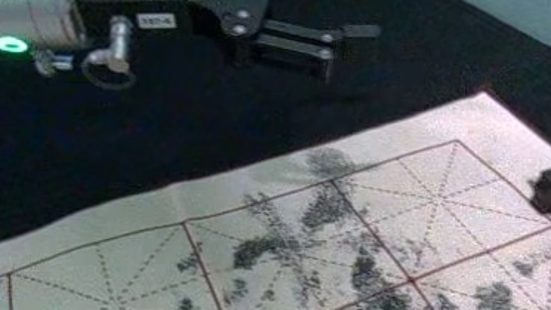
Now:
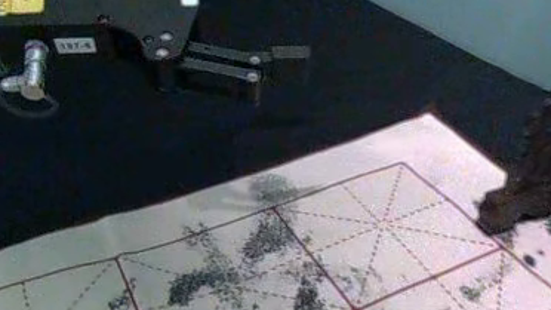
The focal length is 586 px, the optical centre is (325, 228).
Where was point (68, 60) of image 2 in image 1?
[150, 35]
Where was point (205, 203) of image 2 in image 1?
[265, 174]
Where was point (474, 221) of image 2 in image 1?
[529, 200]
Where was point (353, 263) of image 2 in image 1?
[408, 235]
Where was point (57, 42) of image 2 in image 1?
[139, 17]
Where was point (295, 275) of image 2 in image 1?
[353, 244]
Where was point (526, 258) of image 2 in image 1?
out of view
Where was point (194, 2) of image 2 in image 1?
out of view
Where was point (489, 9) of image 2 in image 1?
out of view
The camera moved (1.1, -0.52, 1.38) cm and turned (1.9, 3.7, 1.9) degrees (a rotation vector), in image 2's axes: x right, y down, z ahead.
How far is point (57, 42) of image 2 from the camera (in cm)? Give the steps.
Match in image 1: (139, 17)
Lens distortion: small
With the camera's turn undone = (139, 17) rotated by (-1.9, -3.7, -1.9) degrees = (92, 41)
Disparity in x = 92 - 57 = 35 px
Pixels from centre = 92 - 325 = -233 px
Depth = (focal length * move right - pixels from centre * move ahead) / disparity = (586 * 1.1 - (-233) * 1.38) / 35 = (644.6 - (-321.54)) / 35 = 966.14 / 35 = 27.6 cm
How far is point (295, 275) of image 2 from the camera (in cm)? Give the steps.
Match in image 1: (353, 244)
Lens distortion: small
With the camera's turn undone = (353, 244) rotated by (-1.9, -3.7, -1.9) degrees = (316, 263)
Disparity in x = 316 - 295 = 21 px
Pixels from centre = 316 - 325 = -9 px
Depth = (focal length * move right - pixels from centre * move ahead) / disparity = (586 * 1.1 - (-9) * 1.38) / 21 = (644.6 - (-12.42)) / 21 = 657.02 / 21 = 31.3 cm
